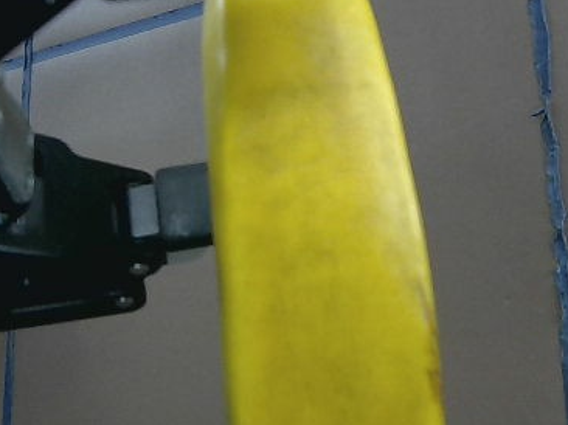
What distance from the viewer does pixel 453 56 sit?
0.39m

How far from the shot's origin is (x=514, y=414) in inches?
14.07

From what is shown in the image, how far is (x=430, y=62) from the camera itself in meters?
0.40

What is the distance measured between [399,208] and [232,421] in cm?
4.6

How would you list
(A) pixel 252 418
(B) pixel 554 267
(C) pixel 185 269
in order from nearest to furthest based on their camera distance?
(A) pixel 252 418 < (B) pixel 554 267 < (C) pixel 185 269

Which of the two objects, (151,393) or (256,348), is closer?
(256,348)

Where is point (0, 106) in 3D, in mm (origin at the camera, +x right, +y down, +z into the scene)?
(-62, -23, 153)

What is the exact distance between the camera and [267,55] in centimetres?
13.4

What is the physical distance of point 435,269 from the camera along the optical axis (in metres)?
0.39

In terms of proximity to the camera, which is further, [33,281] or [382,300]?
[33,281]

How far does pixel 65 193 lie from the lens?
0.648 ft

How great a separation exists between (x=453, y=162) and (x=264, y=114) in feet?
0.89

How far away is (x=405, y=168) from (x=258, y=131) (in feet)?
0.09

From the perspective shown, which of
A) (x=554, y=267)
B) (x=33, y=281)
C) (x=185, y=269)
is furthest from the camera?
(x=185, y=269)

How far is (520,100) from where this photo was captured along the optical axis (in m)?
0.37

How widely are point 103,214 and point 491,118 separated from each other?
0.794 feet

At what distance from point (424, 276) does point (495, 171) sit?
266 millimetres

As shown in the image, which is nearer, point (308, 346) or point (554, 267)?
point (308, 346)

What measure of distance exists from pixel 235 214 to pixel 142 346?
377mm

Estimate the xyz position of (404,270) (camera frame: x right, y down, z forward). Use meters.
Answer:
(0.020, 0.010, 0.122)

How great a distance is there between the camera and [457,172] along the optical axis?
38.4 centimetres

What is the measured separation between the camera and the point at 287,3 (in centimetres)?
13.7

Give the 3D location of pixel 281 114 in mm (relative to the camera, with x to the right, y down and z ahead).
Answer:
(0, -18, 130)
